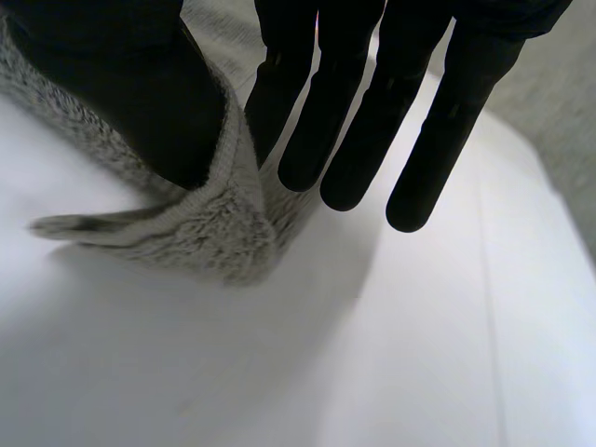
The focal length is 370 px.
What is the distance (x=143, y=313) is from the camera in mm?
120

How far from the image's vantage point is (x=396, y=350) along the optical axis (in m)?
0.157

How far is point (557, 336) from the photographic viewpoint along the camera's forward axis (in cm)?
22.1

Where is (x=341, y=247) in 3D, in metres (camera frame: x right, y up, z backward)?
(0.023, -0.013, -0.185)

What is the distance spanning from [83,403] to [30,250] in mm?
52

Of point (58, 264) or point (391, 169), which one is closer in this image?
point (58, 264)

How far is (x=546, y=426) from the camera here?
0.555ft

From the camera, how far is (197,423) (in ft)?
0.347

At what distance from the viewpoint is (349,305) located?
6.39 inches

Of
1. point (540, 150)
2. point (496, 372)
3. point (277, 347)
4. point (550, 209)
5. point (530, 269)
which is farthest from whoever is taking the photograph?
point (540, 150)

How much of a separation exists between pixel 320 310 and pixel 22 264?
10.6cm

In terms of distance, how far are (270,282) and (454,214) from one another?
0.170 metres

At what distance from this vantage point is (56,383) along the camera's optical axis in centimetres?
9.7

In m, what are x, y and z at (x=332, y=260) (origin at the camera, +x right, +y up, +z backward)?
(0.018, -0.019, -0.177)

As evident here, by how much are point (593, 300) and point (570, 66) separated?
379 mm

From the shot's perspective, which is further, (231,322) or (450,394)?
(450,394)

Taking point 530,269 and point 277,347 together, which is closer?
point 277,347

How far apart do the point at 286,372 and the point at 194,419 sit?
0.035 meters

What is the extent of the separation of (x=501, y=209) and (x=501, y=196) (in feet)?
0.088

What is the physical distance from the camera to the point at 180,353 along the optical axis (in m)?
0.116

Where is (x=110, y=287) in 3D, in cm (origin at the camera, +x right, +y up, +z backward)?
(-6.1, -2.2, -12.0)

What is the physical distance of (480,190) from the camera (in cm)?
31.5

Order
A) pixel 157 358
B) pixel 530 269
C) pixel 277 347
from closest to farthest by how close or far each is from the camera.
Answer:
pixel 157 358 < pixel 277 347 < pixel 530 269
